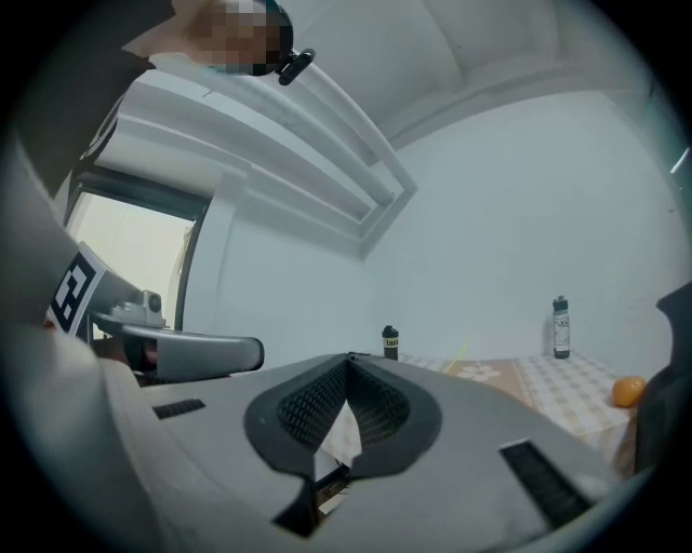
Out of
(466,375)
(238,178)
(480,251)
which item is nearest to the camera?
(466,375)

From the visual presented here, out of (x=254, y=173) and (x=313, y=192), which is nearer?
(x=254, y=173)

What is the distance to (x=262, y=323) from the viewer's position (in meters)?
0.695

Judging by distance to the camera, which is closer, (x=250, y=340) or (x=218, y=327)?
(x=250, y=340)

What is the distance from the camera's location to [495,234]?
68.5 cm

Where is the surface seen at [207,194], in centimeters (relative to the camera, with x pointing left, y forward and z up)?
(78.9, 69.7, 45.0)

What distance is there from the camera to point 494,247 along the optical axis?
684 mm

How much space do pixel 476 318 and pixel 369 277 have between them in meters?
0.763

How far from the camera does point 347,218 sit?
1.310 metres

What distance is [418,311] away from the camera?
92.9 centimetres

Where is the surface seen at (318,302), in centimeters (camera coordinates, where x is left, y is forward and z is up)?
(16.8, 94.5, -16.8)

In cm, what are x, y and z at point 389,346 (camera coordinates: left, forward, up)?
(-22.1, 78.5, -37.0)

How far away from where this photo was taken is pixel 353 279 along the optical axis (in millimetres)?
1197

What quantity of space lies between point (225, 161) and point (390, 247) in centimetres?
112.6

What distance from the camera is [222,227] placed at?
0.567 metres

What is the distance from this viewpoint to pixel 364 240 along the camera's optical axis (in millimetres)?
1337

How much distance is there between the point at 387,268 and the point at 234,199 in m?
1.004

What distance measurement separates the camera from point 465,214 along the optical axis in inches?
32.06

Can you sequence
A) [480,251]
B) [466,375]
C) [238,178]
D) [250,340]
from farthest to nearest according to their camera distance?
[480,251] > [238,178] > [466,375] > [250,340]

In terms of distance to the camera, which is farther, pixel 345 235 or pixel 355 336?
pixel 345 235

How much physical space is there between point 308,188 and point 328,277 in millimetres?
642

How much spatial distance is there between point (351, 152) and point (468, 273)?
965 mm

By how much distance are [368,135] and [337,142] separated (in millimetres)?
171
